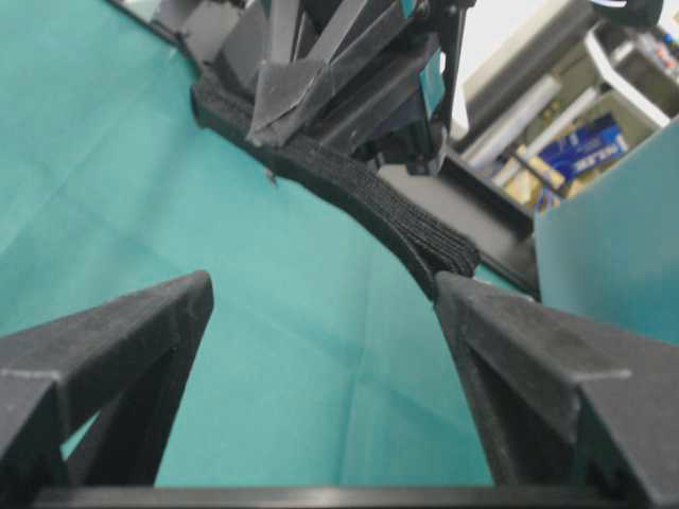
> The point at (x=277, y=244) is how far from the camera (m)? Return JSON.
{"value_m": 0.569}
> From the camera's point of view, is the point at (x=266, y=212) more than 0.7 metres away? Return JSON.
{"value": false}
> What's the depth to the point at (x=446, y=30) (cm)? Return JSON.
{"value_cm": 31.1}
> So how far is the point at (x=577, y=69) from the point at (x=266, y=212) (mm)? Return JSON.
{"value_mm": 2364}
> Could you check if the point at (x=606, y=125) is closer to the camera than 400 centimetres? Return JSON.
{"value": true}
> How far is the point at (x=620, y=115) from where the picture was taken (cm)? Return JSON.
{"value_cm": 248.1}
